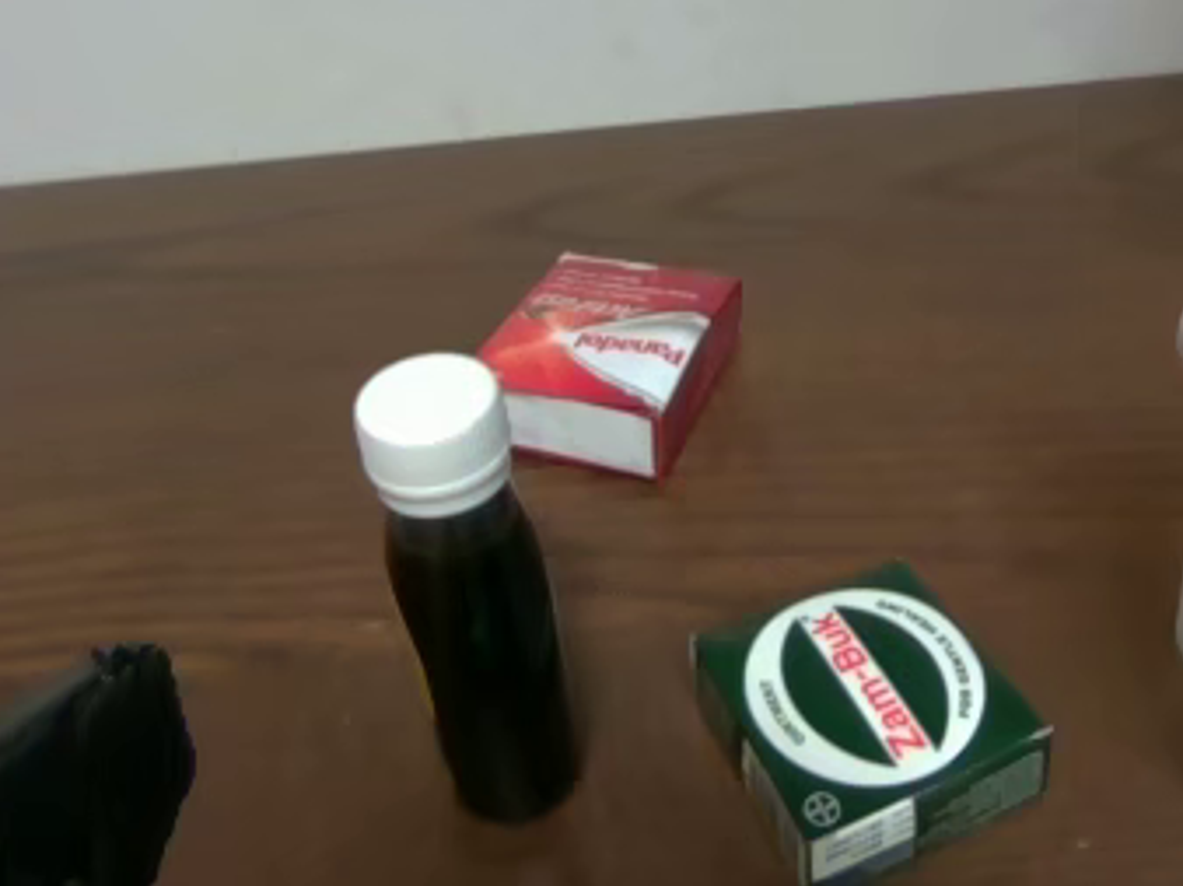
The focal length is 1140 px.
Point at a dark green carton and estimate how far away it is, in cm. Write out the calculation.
Location: (883, 740)
Opposite edges: (813, 597), (937, 844)
Span in the image = √((937 - 813)² + (844 - 597)²) = 276 px
Physical span ≈ 6.2 cm
Depth = focal length · physical span / span in the image = 1140 · 6.2 / 276 = 25.6 cm
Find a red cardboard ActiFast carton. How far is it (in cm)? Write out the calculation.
Location: (603, 355)
Opposite edges: (491, 337), (710, 381)
Span in the image = √((710 - 491)² + (381 - 337)²) = 223 px
Physical span ≈ 7.6 cm
Depth = focal length · physical span / span in the image = 1140 · 7.6 / 223 = 38.9 cm
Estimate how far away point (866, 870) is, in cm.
24.3
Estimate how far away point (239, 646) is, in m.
0.32
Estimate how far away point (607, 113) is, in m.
0.61
